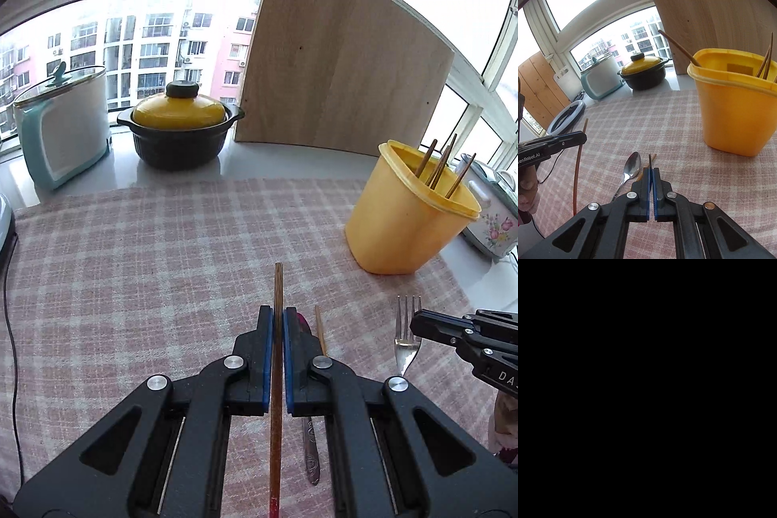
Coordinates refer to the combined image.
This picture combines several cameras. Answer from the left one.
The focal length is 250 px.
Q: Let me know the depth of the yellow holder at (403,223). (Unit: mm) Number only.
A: 221
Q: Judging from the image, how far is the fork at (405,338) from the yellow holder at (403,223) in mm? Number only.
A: 119
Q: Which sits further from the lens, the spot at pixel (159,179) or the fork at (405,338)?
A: spot at pixel (159,179)
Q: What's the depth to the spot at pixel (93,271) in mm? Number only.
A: 218
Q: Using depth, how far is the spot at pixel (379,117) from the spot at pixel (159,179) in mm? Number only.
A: 512
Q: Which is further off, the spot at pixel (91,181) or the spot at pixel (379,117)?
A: spot at pixel (379,117)
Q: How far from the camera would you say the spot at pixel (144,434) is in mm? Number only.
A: 48
